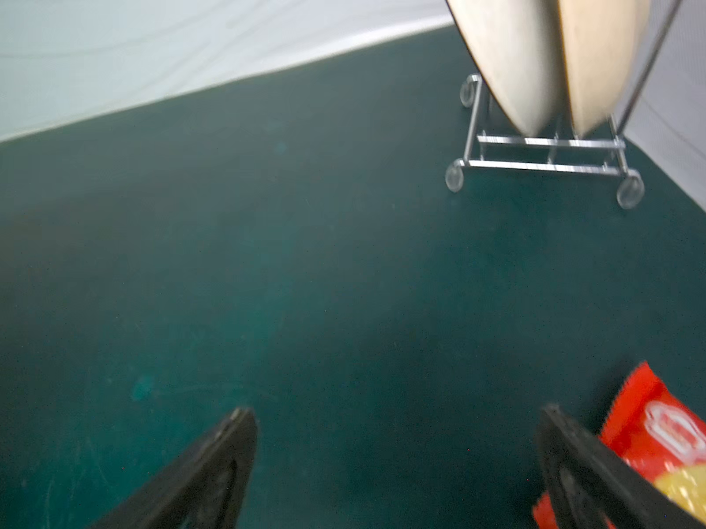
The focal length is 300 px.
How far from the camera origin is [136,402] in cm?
20.3

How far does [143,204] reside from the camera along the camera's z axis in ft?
1.051

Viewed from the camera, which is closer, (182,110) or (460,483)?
(460,483)

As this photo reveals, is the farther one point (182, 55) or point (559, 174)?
point (182, 55)

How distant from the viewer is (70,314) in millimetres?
257

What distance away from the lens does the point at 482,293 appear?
0.626 ft

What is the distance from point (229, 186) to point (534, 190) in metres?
0.284

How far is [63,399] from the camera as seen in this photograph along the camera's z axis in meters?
0.216

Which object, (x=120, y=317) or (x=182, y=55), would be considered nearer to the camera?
(x=120, y=317)

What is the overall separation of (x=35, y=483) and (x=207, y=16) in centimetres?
46.9

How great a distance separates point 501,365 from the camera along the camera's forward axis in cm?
16.3

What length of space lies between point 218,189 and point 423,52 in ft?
1.065

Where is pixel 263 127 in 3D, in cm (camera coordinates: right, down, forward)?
(-10.3, -15.1, 36.3)

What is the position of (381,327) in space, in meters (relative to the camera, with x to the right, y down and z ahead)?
(0.020, 0.038, 0.193)

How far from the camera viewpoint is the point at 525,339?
0.553 ft

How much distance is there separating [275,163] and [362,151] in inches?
3.61

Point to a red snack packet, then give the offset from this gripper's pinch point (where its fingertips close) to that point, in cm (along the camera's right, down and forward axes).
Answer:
(673, 448), offset (12.4, 2.4, 1.7)

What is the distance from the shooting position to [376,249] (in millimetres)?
230
